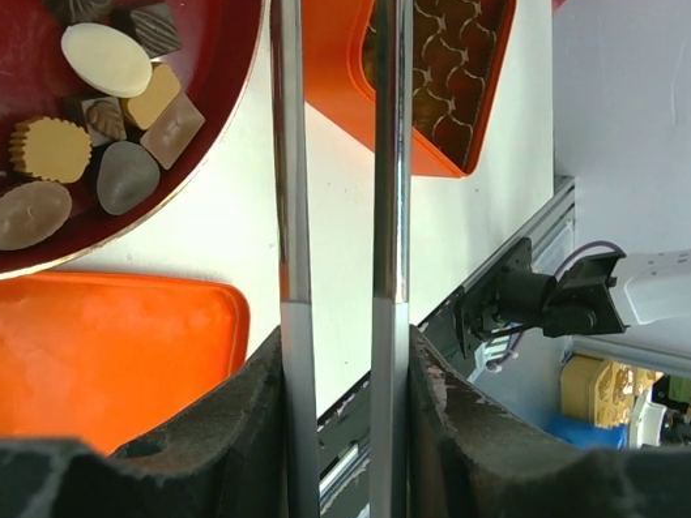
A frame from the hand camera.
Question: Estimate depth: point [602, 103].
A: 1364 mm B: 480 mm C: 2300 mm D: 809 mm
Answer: D

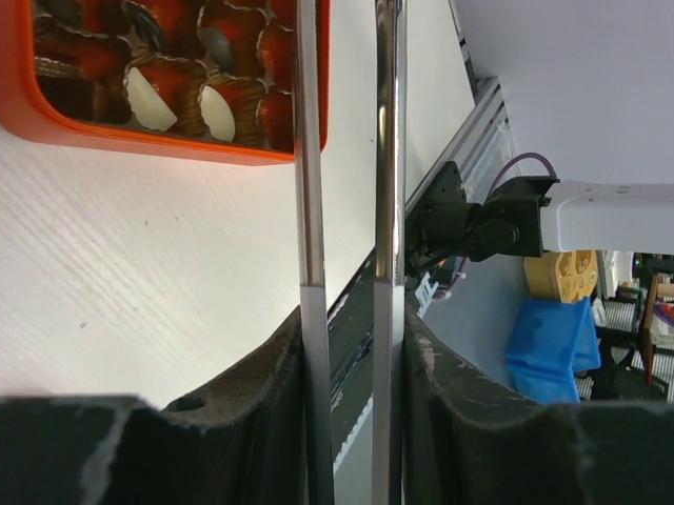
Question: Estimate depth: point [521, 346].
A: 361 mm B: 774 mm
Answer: B

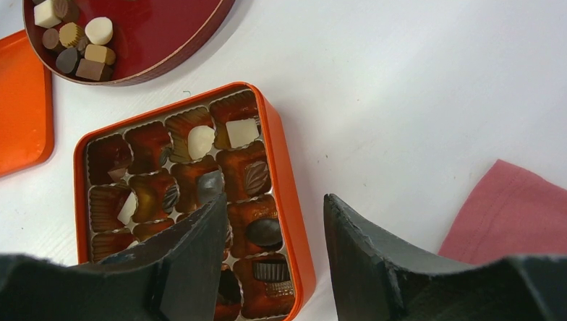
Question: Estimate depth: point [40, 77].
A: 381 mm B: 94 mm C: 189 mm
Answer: A

